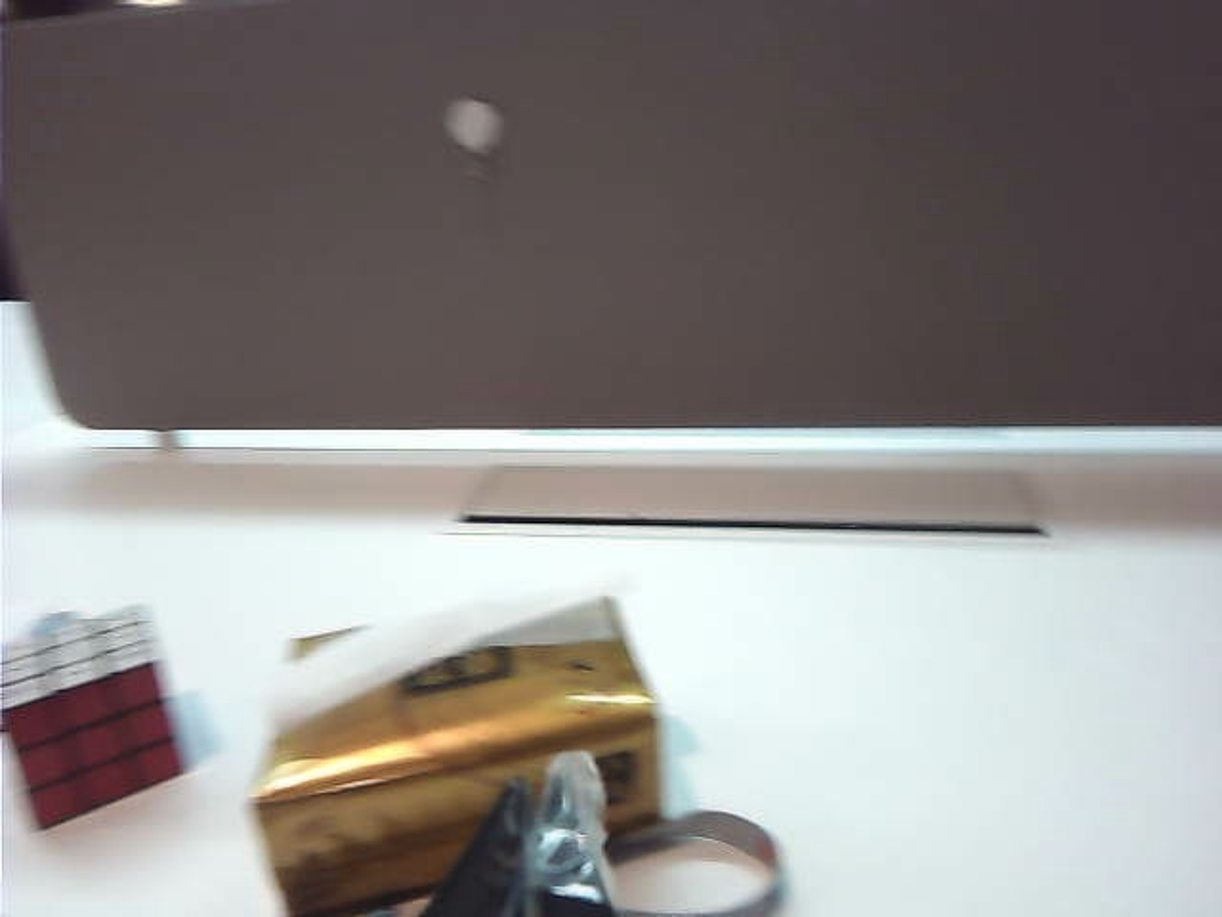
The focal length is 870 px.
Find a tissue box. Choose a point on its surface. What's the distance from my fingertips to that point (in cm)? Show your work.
Where the fingertips would meet: pixel (540, 793), depth: about 9.6 cm
Tissue box: pixel (459, 747), depth: about 28.8 cm
Forward = object depth - fingertip depth = 28.8 - 9.6 = 19.2 cm
Right of the fingertips: about -4.5 cm
Down from the fingertips: about 6.0 cm
Straight-line distance = sqrt(forward^2 + right^2 + down^2) = sqrt(19.2^2 + (-4.5)^2 + 6.0^2) = 20.6 cm
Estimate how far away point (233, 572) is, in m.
0.543
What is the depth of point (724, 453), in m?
0.677
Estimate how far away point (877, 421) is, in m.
0.640
